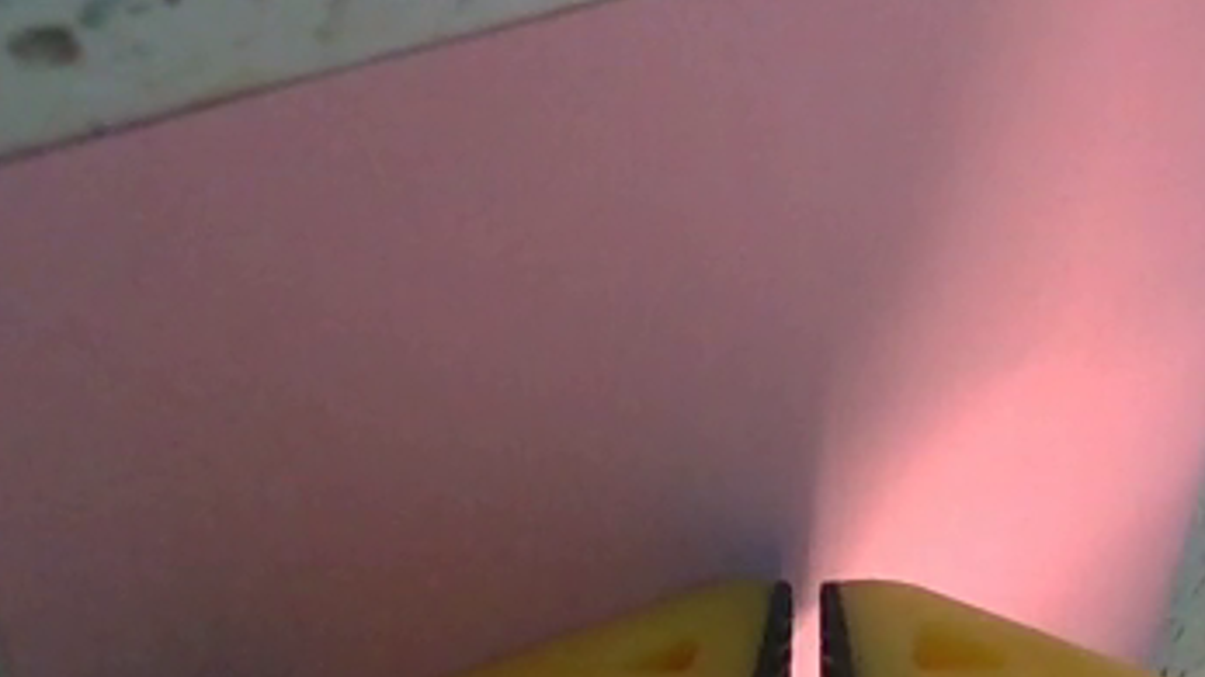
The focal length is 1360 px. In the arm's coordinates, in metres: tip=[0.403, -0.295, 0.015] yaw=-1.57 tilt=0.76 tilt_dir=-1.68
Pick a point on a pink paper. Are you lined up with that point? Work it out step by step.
Pink paper: at (831, 262)
Going straight down, the gripper lands at: (782, 628)
Offset right in the picture ≈ 0.003 m
Offset up in the picture ≈ 0.030 m
Picture right, in the arm's axes = (cos(yaw), sin(yaw)) = (cos(-1.57), sin(-1.57)) = (0.001, -1.000)
Picture up, in the arm's axes = (-sin(yaw), cos(yaw)) = (1.000, 0.001)
Move = offset right * picture right + offset up * picture up = 0.003 * (0.001, -1.000) + 0.030 * (1.000, 0.001) = (0.030, -0.003) m
Goal = tip + move = (0.403, -0.295) + (0.030, -0.003) = (0.433, -0.298) m
Distance to move = sqrt(0.030^2 + (-0.003)^2) = 0.030 m
Lined up (within 0.02 m)? 0.030 >= 0.02, so no
